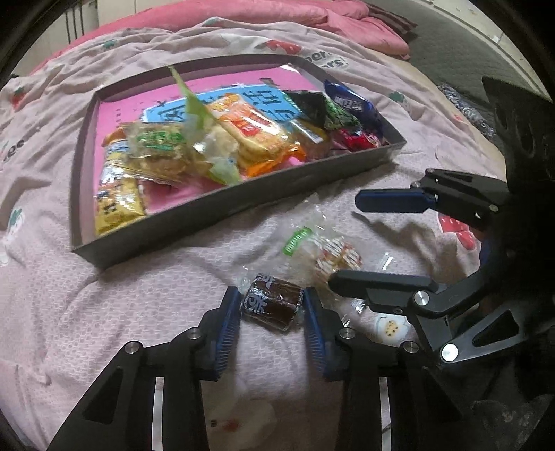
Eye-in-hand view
<question>How wide must the gripper open to fit around the dark snack near (272, 301)? In centimeters, please. Answer in a sentence.</question>
<answer>The physical width of the dark snack near (272, 301) comes out to 2.8 cm.</answer>
<question>What distance separates the dark snack near (272, 301) from the dark blue packet near (349, 101)? In centimeters, please. Answer in a sentence.</question>
<answer>A straight line from the dark snack near (272, 301) to the dark blue packet near (349, 101) would be 19.7 cm long.</answer>
<question>Distance from camera: which is greater, the dark snack near (272, 301) or the dark blue packet? Answer in a sentence.</question>
<answer>For the dark snack near (272, 301) versus the dark blue packet, the deeper object is the dark blue packet.</answer>
